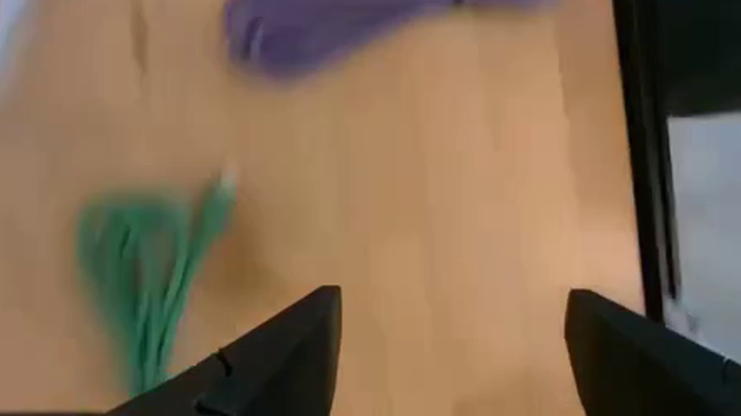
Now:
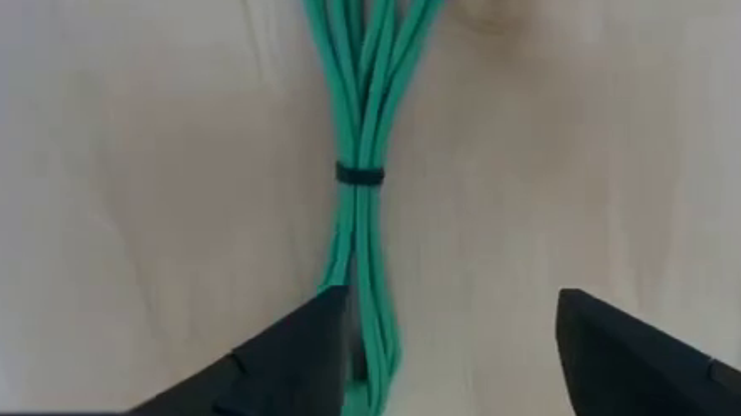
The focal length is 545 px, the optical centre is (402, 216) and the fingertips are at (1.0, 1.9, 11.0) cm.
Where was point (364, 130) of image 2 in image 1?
[147, 361]
